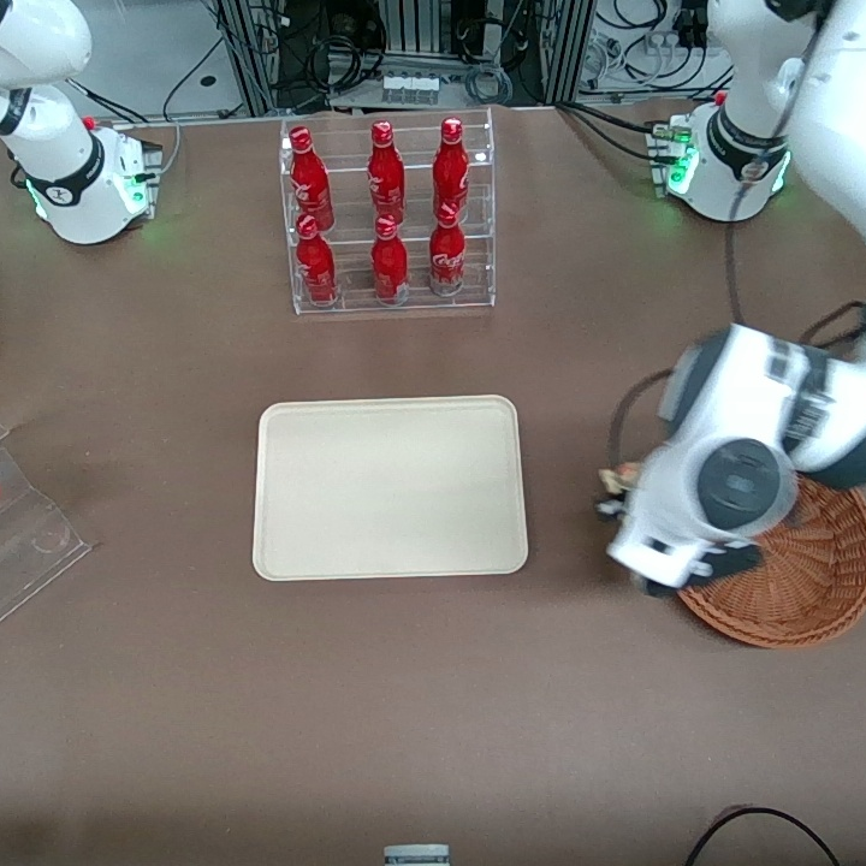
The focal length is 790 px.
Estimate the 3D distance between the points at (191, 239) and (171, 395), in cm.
28.2
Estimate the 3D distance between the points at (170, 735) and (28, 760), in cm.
18.0
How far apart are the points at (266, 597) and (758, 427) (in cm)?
69.7
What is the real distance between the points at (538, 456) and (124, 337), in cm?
66.1
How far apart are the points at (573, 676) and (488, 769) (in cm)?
15.6
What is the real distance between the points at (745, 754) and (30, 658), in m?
0.920
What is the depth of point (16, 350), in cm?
123.5
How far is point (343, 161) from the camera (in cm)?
133.0
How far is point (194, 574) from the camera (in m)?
1.083
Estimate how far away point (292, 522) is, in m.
1.103
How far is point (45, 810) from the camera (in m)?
0.974
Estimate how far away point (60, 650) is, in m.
1.052
